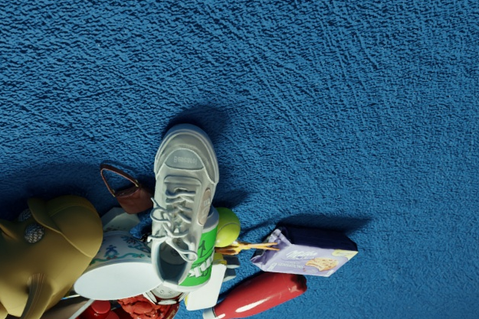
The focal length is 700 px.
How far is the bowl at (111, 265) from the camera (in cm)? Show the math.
Edge pixels: (75, 282), (160, 282)
True span: about 13.4 cm
Apparent span = 160 - 75 = 85 px
Depth = focal length * true span / apparent span = 700 * 13.4 / 85 = 110.4 cm
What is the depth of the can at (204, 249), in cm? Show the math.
Edge pixels: (217, 211), (182, 292)
True span: about 13.9 cm
Apparent span = sqrt((217 - 182)^2 + (292 - 211)^2) = 88 px
Depth = focal length * true span / apparent span = 700 * 13.9 / 88 = 110.6 cm
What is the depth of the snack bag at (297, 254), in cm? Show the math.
Edge pixels: (265, 240), (357, 248)
True span: about 17.5 cm
Apparent span = sqrt((357 - 265)^2 + (248 - 240)^2) = 92 px
Depth = focal length * true span / apparent span = 700 * 17.5 / 92 = 133.2 cm
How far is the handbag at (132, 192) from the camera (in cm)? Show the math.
Edge pixels: (102, 163), (146, 211)
True span: about 9.3 cm
Apparent span = sqrt((146 - 102)^2 + (211 - 163)^2) = 65 px
Depth = focal length * true span / apparent span = 700 * 9.3 / 65 = 100.2 cm
